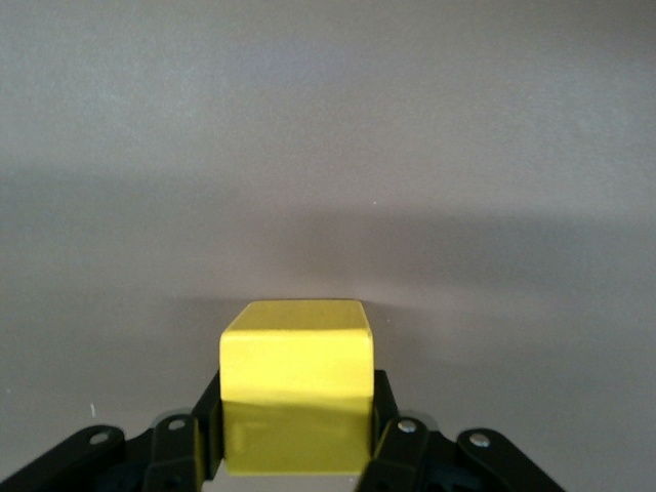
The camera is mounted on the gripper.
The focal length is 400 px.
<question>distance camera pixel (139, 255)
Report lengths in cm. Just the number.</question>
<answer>17</answer>
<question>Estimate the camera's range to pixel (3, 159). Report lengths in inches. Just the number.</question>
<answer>6</answer>
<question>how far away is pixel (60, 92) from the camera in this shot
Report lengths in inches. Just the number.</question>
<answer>6</answer>
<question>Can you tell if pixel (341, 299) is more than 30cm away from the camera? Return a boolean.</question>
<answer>false</answer>
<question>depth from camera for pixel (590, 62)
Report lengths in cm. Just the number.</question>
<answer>15</answer>
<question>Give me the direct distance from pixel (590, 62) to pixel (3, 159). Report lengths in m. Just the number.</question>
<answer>0.24</answer>
